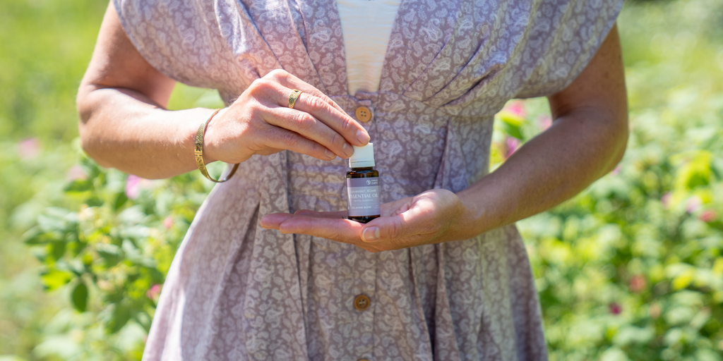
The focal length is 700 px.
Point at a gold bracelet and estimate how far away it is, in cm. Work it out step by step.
Pixel: (200, 151)
Edges: (201, 124), (215, 182)
Apparent span = sqrt((215 - 201)^2 + (182 - 124)^2) = 60 px
True span ≈ 5.1 cm
Depth = focal length * true span / apparent span = 700 * 5.1 / 60 = 59.5 cm
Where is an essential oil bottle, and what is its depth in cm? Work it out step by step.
Pixel: (363, 185)
Edges: (362, 147), (363, 222)
Apparent span = sqrt((363 - 362)^2 + (222 - 147)^2) = 75 px
True span ≈ 6.6 cm
Depth = focal length * true span / apparent span = 700 * 6.6 / 75 = 61.6 cm
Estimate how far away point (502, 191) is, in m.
0.659
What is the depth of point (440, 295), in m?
0.670
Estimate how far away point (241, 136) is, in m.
0.562
